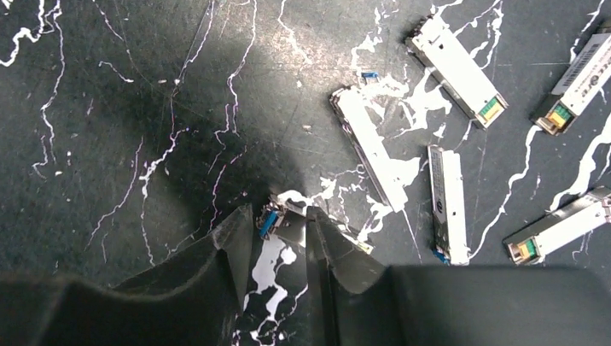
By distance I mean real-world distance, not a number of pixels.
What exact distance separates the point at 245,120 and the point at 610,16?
0.549 feet

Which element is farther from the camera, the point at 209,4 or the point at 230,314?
the point at 209,4

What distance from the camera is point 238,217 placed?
127mm

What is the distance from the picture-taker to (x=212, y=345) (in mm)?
80

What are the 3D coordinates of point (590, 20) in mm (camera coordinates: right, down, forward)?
(126, -68, 165)

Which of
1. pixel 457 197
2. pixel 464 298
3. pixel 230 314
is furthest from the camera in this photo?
pixel 457 197

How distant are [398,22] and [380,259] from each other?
106mm

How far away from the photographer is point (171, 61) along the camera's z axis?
13.8 centimetres

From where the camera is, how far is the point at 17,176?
0.456 ft

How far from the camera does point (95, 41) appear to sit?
0.132 meters

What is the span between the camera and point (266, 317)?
0.578 ft

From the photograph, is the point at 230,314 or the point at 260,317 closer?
the point at 230,314

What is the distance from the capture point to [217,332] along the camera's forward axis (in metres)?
0.085

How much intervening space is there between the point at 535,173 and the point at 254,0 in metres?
0.153

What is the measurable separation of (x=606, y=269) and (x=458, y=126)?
0.129m

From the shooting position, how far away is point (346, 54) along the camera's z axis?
0.150m

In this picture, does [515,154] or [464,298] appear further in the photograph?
[515,154]

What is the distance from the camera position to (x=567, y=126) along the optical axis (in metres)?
0.170

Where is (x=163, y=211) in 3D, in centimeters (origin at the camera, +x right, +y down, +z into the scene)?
(-6.0, 1.6, 15.3)

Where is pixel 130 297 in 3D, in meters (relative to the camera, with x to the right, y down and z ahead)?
(-0.020, 0.014, 0.042)

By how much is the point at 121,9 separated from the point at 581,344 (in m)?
0.153

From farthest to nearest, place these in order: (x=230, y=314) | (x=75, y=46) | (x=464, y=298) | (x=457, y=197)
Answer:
1. (x=457, y=197)
2. (x=75, y=46)
3. (x=230, y=314)
4. (x=464, y=298)

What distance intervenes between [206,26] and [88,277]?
0.378 ft
